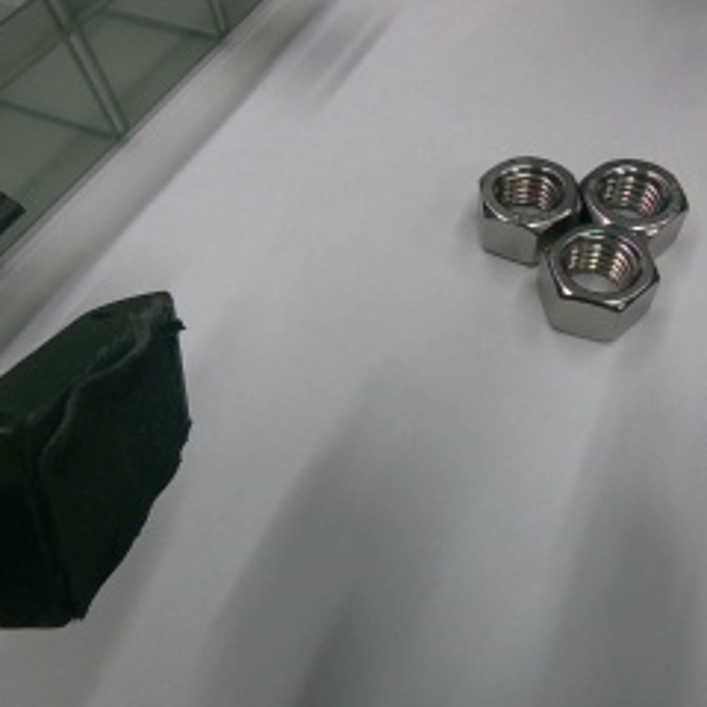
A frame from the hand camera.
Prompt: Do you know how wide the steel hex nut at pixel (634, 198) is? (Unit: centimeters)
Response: ~2.2 centimeters

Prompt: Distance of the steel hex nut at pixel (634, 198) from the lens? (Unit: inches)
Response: ~5.6 inches

